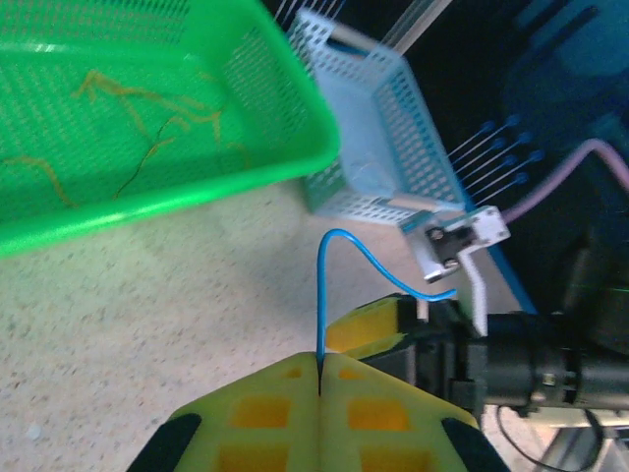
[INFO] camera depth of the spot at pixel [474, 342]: 8.0 inches.
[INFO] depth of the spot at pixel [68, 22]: 14.2 inches.
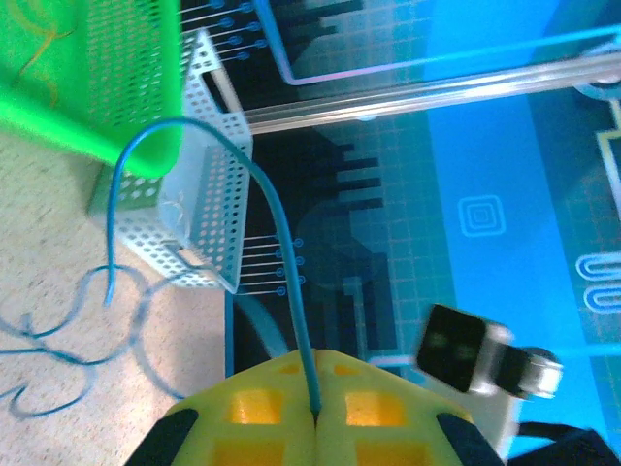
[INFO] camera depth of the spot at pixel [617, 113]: 26.9 inches.
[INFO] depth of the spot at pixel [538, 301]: 25.1 inches.
